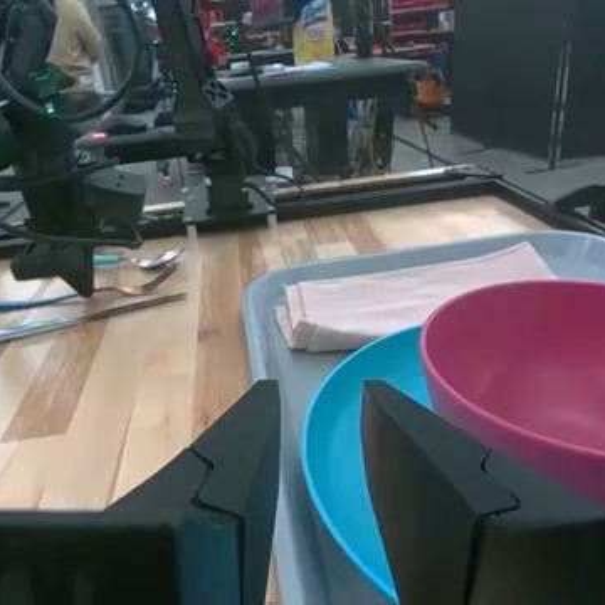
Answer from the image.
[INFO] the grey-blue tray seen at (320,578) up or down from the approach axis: Down.
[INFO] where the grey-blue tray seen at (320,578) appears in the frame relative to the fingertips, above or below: Below.
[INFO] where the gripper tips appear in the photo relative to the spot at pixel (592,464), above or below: Above.
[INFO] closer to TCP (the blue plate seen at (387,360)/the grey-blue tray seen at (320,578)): The grey-blue tray.
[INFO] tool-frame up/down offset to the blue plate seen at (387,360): 10.4 cm down.
